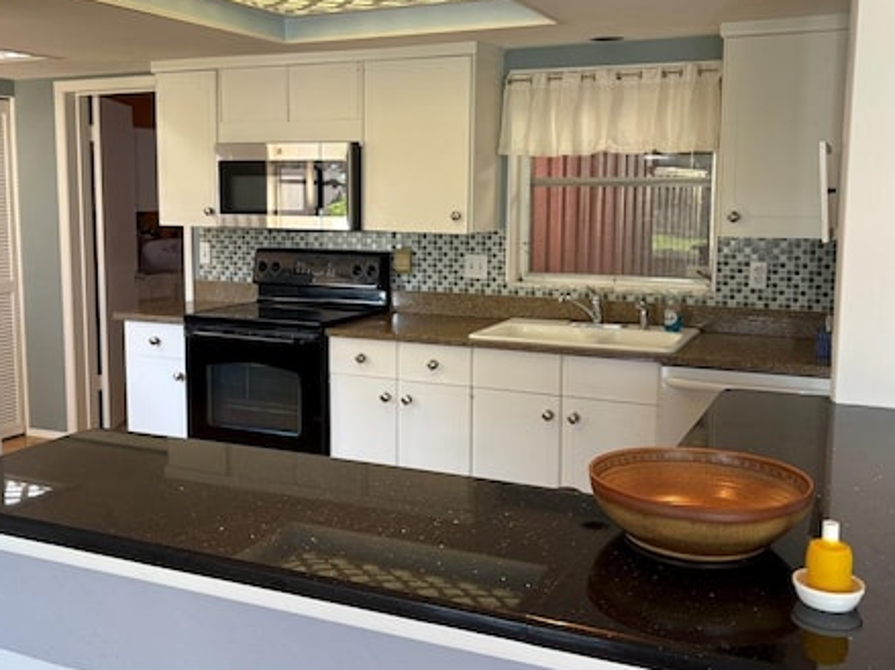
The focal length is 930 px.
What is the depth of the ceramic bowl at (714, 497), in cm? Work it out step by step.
Edges: (589, 486), (813, 506)
Real size ≈ 31.1 cm
Size in the image = sqrt((813 - 589)^2 + (506 - 486)^2) = 225 px
Distance from the camera = focal length * real size / size in the image = 930 * 31.1 / 225 = 128.5 cm
